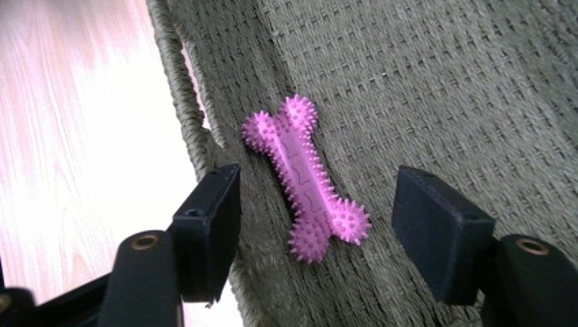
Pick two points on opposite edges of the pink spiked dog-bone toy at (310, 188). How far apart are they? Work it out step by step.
Physical span ≈ 9.3 cm
Opposite edges: (280, 114), (330, 236)
Span in the image = √((330 − 280)² + (236 − 114)²) = 132 px
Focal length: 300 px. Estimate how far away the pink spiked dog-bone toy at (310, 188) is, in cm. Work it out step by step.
Depth = focal length × physical span ÷ span in the image = 300 × 9.3 ÷ 132 = 21.1 cm
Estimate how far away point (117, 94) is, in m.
0.28
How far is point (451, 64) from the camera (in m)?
0.23
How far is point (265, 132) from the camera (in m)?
0.21
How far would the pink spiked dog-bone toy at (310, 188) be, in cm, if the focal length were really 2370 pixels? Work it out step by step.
Depth = focal length × physical span ÷ span in the image = 2370 × 9.3 ÷ 132 = 167.0 cm
